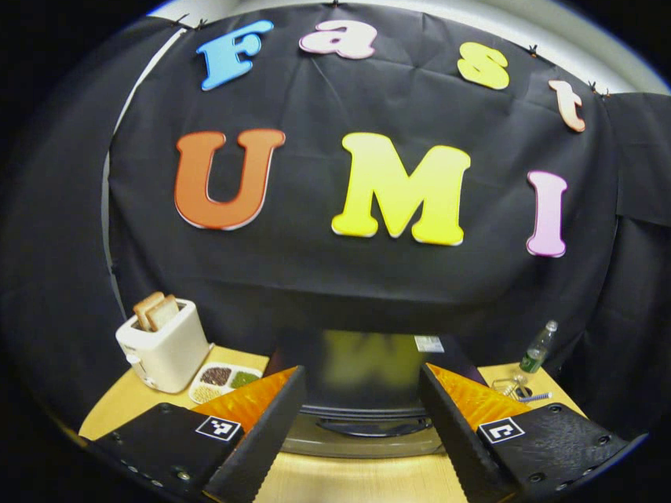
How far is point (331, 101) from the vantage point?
567 millimetres

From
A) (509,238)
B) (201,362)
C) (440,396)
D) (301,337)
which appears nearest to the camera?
(440,396)

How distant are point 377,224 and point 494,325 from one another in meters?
0.522

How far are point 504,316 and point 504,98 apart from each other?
0.795 m

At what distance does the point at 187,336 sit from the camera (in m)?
0.463

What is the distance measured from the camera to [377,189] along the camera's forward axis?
61.8cm

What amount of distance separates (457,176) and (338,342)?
0.549m

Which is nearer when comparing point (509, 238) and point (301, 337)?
point (301, 337)

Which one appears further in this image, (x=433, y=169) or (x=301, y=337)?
(x=433, y=169)

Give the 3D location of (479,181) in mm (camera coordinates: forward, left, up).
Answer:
(572, -381, 221)

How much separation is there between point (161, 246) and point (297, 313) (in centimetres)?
45.2

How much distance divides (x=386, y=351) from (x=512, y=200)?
1.872 feet

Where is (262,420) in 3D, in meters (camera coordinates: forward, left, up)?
(0.074, 0.032, -0.074)

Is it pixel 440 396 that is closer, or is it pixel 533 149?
pixel 440 396

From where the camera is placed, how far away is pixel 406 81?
52.4cm

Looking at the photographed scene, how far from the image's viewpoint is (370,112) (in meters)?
0.568

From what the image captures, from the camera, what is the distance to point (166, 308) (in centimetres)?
43.9

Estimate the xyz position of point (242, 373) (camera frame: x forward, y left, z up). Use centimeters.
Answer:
(48.9, 22.4, -31.0)

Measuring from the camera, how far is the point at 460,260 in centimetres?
61.6

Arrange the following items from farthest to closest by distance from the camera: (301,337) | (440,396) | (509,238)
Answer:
(509,238)
(301,337)
(440,396)

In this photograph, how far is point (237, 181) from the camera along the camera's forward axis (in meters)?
0.596

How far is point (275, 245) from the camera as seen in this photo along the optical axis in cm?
63.1

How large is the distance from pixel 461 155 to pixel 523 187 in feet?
0.695
